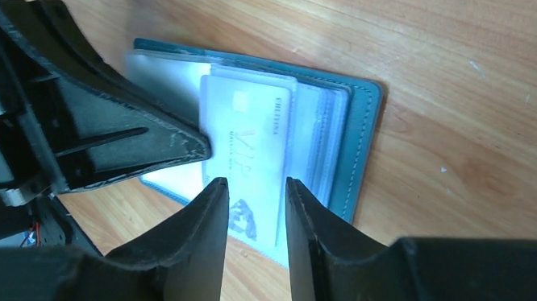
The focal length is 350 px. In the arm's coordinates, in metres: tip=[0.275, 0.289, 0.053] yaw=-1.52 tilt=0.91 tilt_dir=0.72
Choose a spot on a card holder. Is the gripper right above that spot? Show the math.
Card holder: pixel (168, 67)
Going straight down, the gripper lands at: (278, 173)
Gap right in the picture ≈ -0.075 m
Gap up in the picture ≈ 0.052 m
Picture right, in the arm's axes = (cos(yaw), sin(yaw)) = (cos(-1.52), sin(-1.52)) = (0.051, -0.999)
Picture up, in the arm's axes = (-sin(yaw), cos(yaw)) = (0.999, 0.051)
Move = gap right × picture right + gap up × picture up = -0.075 × (0.051, -0.999) + 0.052 × (0.999, 0.051) = (0.048, 0.078) m
New position = tip + move = (0.275, 0.289) + (0.048, 0.078) = (0.323, 0.367) m
Distance to move = √(0.048² + 0.078²) = 0.092 m
Lined up (within 0.02 m)? 0.092 ≥ 0.02, so no
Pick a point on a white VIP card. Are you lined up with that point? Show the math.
White VIP card: pixel (243, 106)
Going straight down, the gripper lands at: (278, 173)
Gap right in the picture ≈ -0.018 m
Gap up in the picture ≈ 0.032 m
Picture right, in the arm's axes = (cos(yaw), sin(yaw)) = (cos(-1.52), sin(-1.52)) = (0.051, -0.999)
Picture up, in the arm's axes = (-sin(yaw), cos(yaw)) = (0.999, 0.051)
Move = gap right × picture right + gap up × picture up = -0.018 × (0.051, -0.999) + 0.032 × (0.999, 0.051) = (0.031, 0.020) m
New position = tip + move = (0.275, 0.289) + (0.031, 0.020) = (0.306, 0.309) m
Distance to move = √(0.031² + 0.020²) = 0.037 m
Lined up (within 0.02 m)? 0.037 ≥ 0.02, so no
